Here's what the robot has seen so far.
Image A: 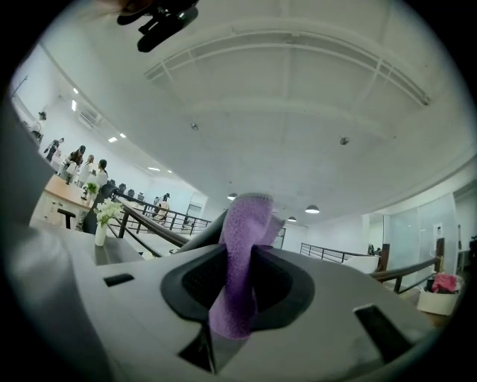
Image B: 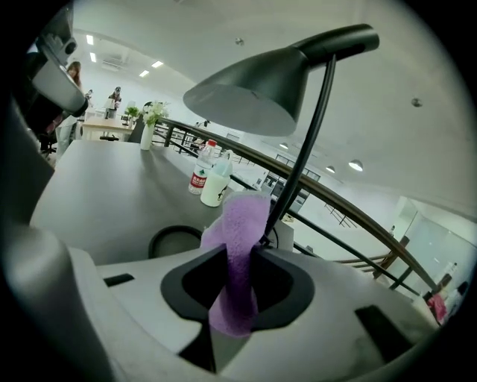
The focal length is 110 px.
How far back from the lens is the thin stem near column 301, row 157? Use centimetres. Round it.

around 10 cm

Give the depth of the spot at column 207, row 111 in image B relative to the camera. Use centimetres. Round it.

around 13 cm

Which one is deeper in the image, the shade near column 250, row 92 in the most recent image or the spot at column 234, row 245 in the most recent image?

the spot at column 234, row 245 in the most recent image

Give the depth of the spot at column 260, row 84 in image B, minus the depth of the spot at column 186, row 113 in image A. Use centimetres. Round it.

-238 cm

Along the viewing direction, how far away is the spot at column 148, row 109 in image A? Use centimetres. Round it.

around 175 cm

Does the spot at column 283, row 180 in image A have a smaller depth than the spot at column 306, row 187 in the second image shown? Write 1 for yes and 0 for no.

0

